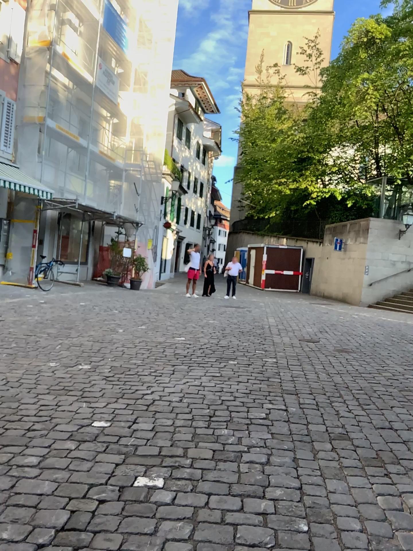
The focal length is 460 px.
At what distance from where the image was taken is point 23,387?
3.85 metres

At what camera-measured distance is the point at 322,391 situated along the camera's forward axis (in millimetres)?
4344

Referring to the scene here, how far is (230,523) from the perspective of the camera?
2.10 metres

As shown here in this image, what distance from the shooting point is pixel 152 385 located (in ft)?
13.7

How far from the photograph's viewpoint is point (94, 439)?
292 centimetres

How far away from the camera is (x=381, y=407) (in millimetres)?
4008

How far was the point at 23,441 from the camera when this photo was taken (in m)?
2.83

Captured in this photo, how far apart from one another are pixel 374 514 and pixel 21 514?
65.7 inches

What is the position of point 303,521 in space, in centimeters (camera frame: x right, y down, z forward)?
(46, 117, 216)

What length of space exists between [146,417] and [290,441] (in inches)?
40.9

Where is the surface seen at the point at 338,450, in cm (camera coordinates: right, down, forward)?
(87, 118, 303)

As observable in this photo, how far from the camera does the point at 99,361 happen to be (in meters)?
4.79

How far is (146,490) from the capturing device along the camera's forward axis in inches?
91.7

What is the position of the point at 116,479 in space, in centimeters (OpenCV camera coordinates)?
(-47, 110, 242)

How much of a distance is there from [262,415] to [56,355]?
243 centimetres
